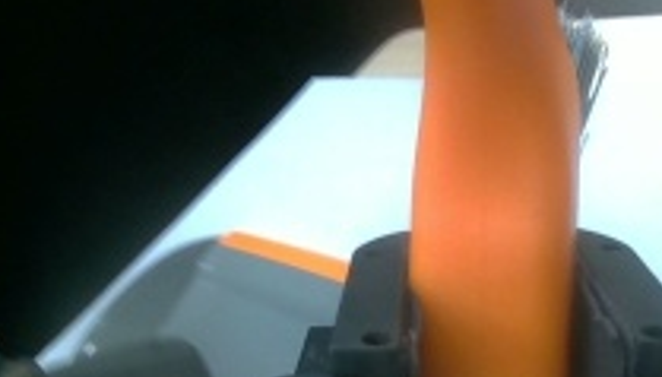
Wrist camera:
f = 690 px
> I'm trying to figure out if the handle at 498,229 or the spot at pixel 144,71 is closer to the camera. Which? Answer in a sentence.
Checking the handle at 498,229 against the spot at pixel 144,71, the one with less depth is the handle at 498,229.
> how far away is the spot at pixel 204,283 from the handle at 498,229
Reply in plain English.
Straight-line distance, the handle at 498,229 to the spot at pixel 204,283: 35.6 centimeters.
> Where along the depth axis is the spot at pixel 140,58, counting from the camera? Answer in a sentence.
The camera depth at the spot at pixel 140,58 is 109.1 centimeters.
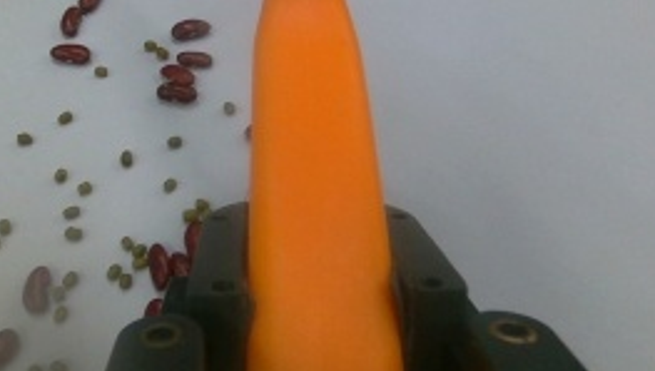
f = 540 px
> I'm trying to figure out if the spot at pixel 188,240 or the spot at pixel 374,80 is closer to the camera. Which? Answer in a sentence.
Checking the spot at pixel 188,240 against the spot at pixel 374,80, the one with less depth is the spot at pixel 188,240.
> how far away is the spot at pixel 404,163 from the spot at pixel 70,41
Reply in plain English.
Straight-line distance, the spot at pixel 70,41 to the spot at pixel 404,163: 14.5 centimeters.
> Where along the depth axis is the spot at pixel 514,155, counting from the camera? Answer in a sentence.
The camera depth at the spot at pixel 514,155 is 21.3 centimeters.
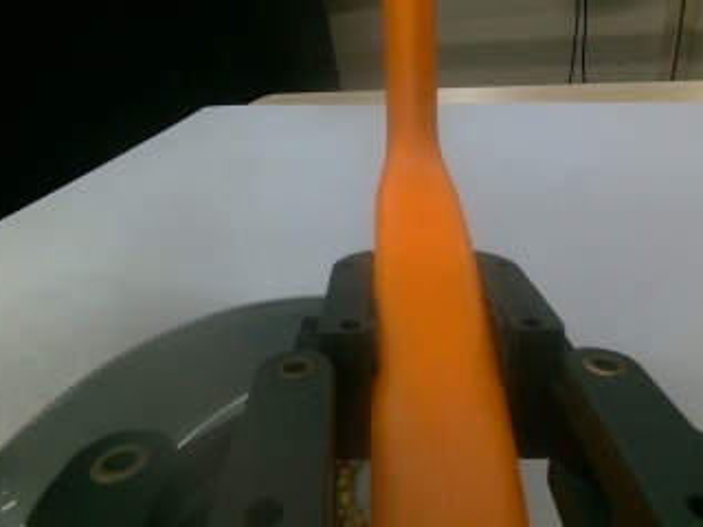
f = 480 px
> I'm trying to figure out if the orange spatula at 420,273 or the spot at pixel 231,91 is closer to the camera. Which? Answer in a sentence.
Checking the orange spatula at 420,273 against the spot at pixel 231,91, the one with less depth is the orange spatula at 420,273.
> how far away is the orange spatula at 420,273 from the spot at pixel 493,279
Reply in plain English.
Straight-line distance, the spot at pixel 493,279 to the orange spatula at 420,273: 1.5 centimeters.
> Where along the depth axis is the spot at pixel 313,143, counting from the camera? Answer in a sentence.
The camera depth at the spot at pixel 313,143 is 41.4 centimeters.
